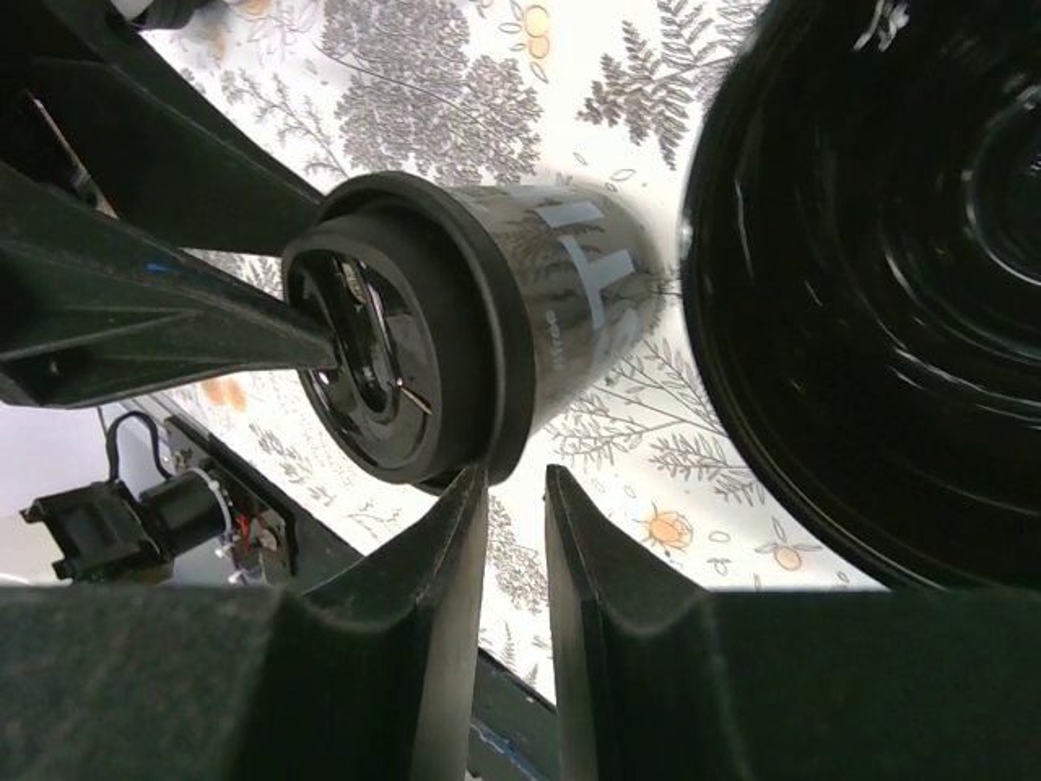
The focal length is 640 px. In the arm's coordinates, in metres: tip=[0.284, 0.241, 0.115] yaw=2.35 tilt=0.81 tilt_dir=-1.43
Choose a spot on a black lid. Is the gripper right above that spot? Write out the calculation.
Black lid: pixel (407, 402)
Going straight down, the gripper lands at: (532, 469)
Gap right in the image ≈ -0.028 m
Gap up in the image ≈ 0.014 m
Image right, in the arm's axes = (cos(yaw), sin(yaw)) = (cos(2.35), sin(2.35)) = (-0.703, 0.711)
Image up, in the arm's axes = (-sin(yaw), cos(yaw)) = (-0.711, -0.703)
Move = gap right × image right + gap up × image up = -0.028 × (-0.703, 0.711) + 0.014 × (-0.711, -0.703) = (0.010, -0.030) m
Target = tip + move = (0.284, 0.241) + (0.010, -0.030) = (0.294, 0.211) m
Distance to move = √(0.010² + (-0.030)²) = 0.032 m
Lined up (within 0.02 m)? 0.032 ≥ 0.02, so no
